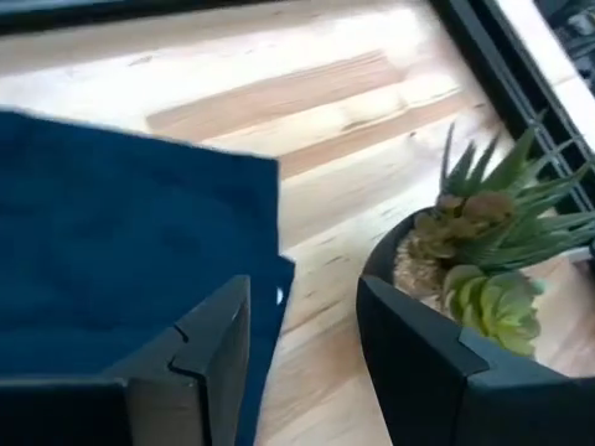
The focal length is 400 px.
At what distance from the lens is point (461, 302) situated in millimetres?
217

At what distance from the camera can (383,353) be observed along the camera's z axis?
0.088 meters

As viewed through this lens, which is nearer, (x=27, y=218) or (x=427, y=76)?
(x=27, y=218)

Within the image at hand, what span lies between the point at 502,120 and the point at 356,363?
0.292 meters

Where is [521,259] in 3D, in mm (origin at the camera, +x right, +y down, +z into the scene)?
(118, 19, 219)

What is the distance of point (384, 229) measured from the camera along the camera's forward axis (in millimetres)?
298

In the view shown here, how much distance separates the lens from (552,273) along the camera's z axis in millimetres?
364

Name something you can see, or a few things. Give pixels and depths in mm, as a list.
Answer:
- spiky plant (491, 253): 218 mm
- navy cloth (87, 259): 199 mm

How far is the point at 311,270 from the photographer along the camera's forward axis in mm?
262

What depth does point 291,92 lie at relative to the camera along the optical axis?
0.302 metres

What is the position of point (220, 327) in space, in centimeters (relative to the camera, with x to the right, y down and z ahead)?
(-1.4, 1.9, 7.3)

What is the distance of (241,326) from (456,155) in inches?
12.70

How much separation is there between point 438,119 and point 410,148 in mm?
51

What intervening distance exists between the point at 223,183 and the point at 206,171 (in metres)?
0.013

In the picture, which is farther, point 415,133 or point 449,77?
point 449,77

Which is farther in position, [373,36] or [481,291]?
[373,36]

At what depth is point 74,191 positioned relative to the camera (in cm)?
20.9

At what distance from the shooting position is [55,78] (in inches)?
8.96
